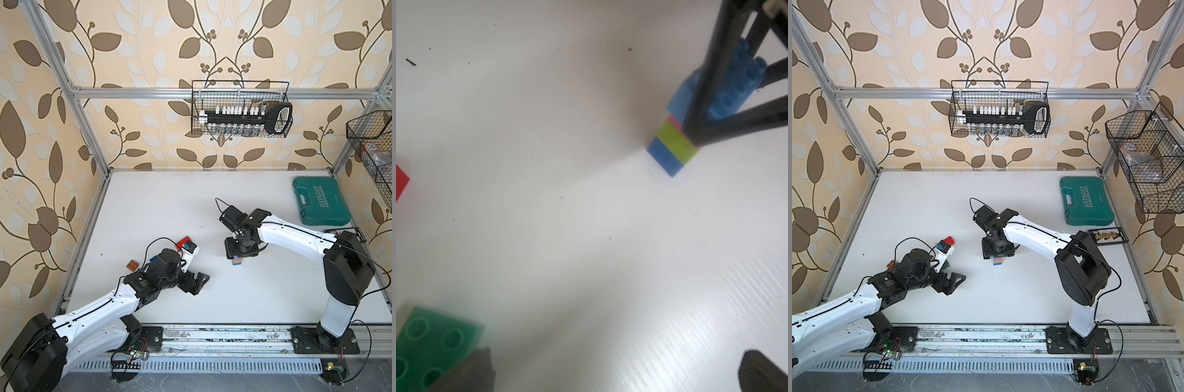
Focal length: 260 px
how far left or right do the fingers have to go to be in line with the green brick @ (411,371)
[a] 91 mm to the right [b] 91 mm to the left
b
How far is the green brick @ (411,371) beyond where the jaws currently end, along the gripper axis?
10 mm
